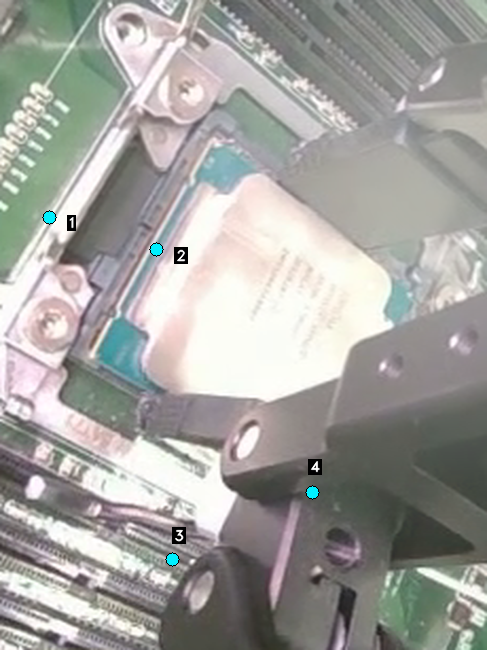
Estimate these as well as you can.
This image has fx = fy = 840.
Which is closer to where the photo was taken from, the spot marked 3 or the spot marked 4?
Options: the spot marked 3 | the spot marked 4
the spot marked 4
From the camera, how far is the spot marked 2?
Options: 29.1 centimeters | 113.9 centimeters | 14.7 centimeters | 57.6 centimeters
14.7 centimeters
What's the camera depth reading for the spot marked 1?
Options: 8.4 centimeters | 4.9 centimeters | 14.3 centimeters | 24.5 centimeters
14.3 centimeters
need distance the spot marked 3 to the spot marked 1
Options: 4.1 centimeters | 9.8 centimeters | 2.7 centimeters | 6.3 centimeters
6.3 centimeters
